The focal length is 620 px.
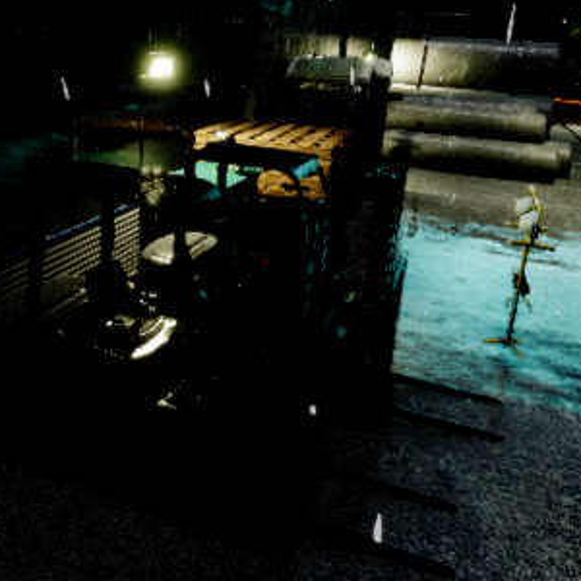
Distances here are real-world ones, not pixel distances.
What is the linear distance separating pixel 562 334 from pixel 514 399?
2010 mm

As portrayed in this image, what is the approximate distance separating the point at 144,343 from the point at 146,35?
442cm

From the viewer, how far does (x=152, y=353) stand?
453cm

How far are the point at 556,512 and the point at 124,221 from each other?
5.41 metres

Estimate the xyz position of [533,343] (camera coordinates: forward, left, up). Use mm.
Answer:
(7732, -2812, -550)

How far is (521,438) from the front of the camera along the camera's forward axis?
5.91 m

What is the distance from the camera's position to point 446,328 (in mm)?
7889

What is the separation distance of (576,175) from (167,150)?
14.2 m

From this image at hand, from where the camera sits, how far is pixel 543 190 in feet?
52.8

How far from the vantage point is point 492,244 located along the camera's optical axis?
11316mm

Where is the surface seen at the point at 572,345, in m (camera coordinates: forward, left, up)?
(7.79, -3.27, -0.57)

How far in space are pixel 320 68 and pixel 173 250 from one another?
688 centimetres

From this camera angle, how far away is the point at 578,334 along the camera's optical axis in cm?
812

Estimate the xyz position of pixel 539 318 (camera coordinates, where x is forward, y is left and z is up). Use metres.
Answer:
(8.45, -3.16, -0.28)

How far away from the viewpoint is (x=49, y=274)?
6.34m

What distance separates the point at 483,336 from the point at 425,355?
1.03m

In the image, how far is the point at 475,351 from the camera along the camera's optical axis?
739 cm

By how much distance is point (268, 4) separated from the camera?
1046 cm
